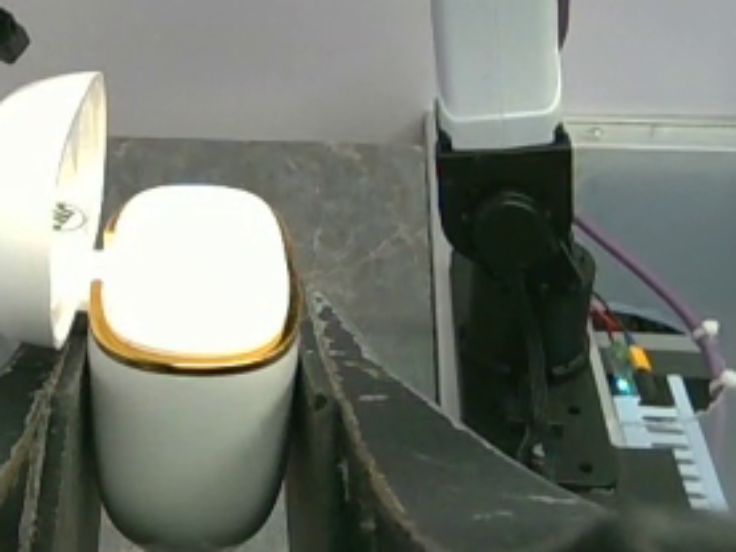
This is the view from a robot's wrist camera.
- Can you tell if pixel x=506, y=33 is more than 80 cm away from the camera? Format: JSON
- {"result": false}
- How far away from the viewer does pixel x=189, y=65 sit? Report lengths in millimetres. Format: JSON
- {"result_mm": 821}
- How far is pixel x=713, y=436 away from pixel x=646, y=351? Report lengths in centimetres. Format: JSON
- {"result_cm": 6.9}
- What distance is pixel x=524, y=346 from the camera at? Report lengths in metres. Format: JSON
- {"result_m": 0.551}
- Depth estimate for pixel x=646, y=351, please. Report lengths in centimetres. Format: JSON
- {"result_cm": 61.4}
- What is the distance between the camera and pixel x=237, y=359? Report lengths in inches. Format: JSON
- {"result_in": 4.1}
